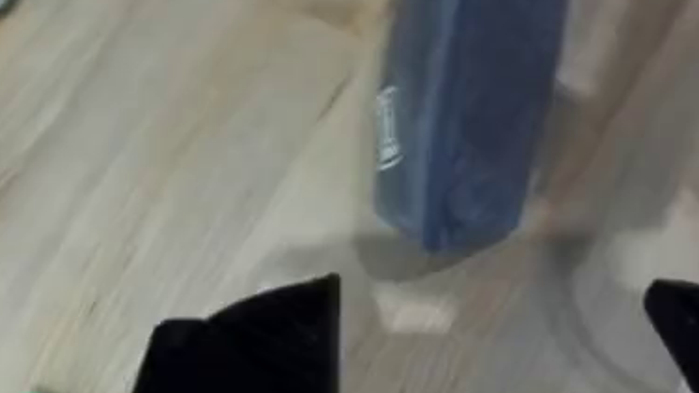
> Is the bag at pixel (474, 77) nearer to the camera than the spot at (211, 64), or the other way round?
the bag at pixel (474, 77)
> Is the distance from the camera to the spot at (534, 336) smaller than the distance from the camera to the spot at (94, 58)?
yes
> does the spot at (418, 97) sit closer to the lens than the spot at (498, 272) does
yes
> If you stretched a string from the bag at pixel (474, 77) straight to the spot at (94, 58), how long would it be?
0.236 m
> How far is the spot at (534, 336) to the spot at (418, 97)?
0.141 m
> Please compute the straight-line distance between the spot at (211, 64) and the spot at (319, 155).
0.085 m
